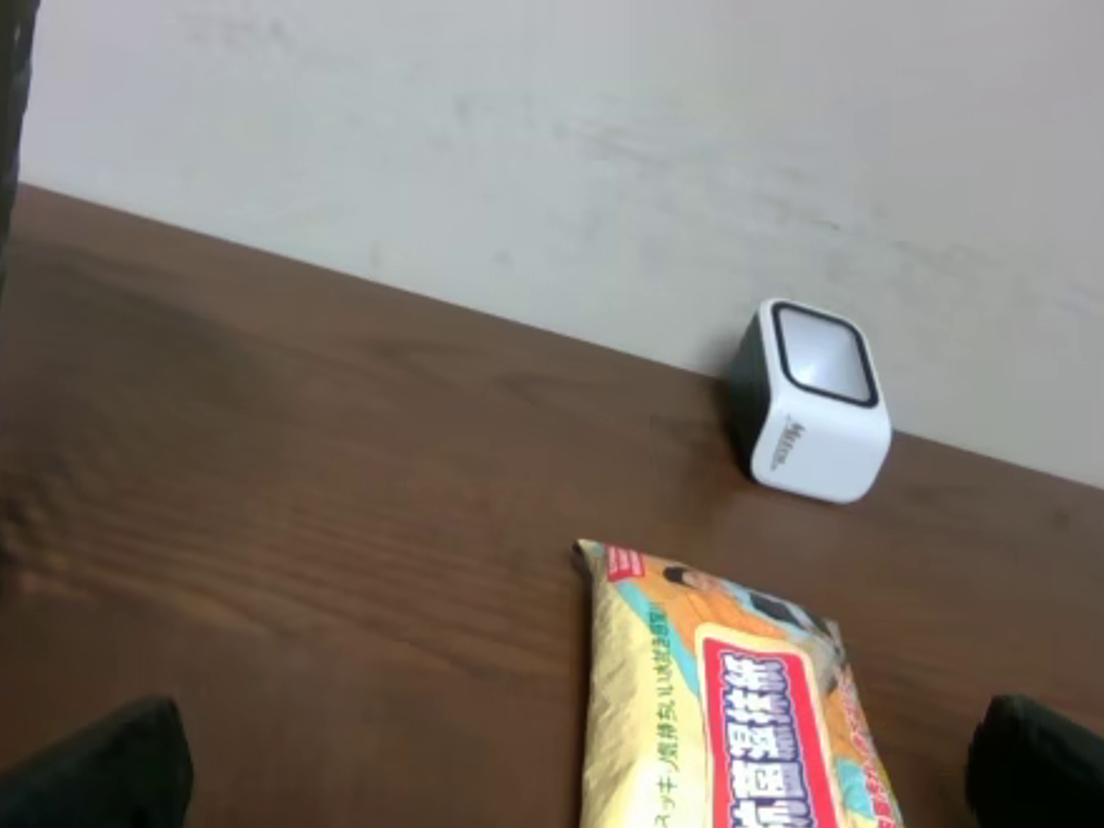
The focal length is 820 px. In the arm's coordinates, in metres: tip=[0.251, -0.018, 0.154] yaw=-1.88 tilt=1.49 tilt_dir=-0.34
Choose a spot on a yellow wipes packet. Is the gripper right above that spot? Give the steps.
Yellow wipes packet: pixel (738, 811)
Spot straight below the gripper: below the image
Error right in the image ≈ 0.105 m
Error up in the image ≈ 0.104 m
Image right, in the arm's axes = (cos(yaw), sin(yaw)) = (cos(-1.88), sin(-1.88)) = (-0.304, -0.953)
Image up, in the arm's axes = (-sin(yaw), cos(yaw)) = (0.953, -0.304)
Move = error right × image right + error up × image up = 0.105 × (-0.304, -0.953) + 0.104 × (0.953, -0.304) = (0.067, -0.132) m
Goal = tip + move = (0.251, -0.018) + (0.067, -0.132) = (0.318, -0.150) m
Distance to move = √(0.067² + (-0.132)²) = 0.148 m
Lined up (within 0.02 m)? 0.148 ≥ 0.02, so no
